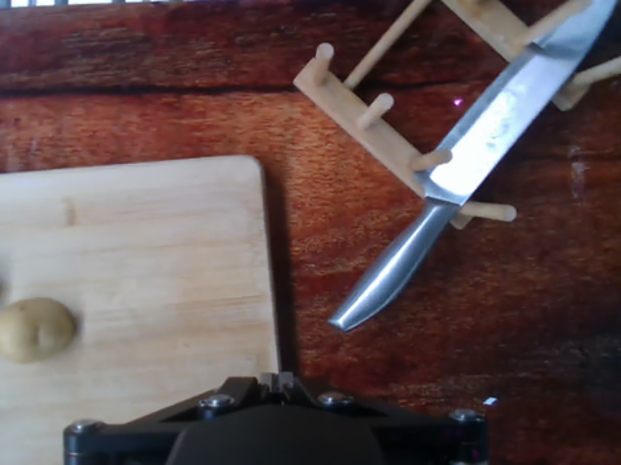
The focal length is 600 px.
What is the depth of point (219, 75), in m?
0.423
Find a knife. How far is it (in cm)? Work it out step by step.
Location: (488, 130)
Edge pixels: (447, 135), (492, 170)
Size in pixels = √((492 - 447)² + (170 - 135)²) = 57 px
Actual size ≈ 3.9 cm
Depth = focal length × actual size / size in pixels = 600 × 3.9 / 57 = 41.1 cm
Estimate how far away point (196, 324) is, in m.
0.410
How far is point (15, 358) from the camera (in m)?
0.385
